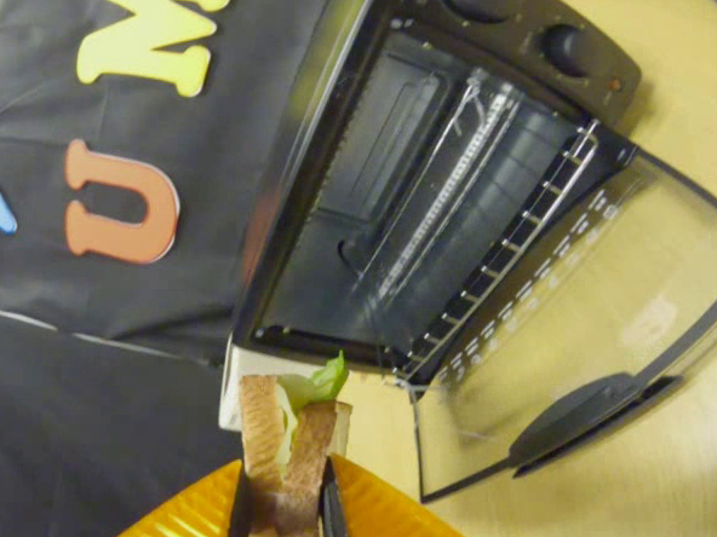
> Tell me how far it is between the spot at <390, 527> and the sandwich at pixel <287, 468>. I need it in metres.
0.047 metres.
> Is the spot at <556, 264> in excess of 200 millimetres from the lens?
Yep.
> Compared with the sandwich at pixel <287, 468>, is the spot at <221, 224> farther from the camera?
Yep.
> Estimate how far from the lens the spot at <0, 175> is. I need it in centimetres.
62.7 centimetres.
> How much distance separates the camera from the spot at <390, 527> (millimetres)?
84 millimetres.
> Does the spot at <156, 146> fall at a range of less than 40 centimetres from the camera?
Nope.
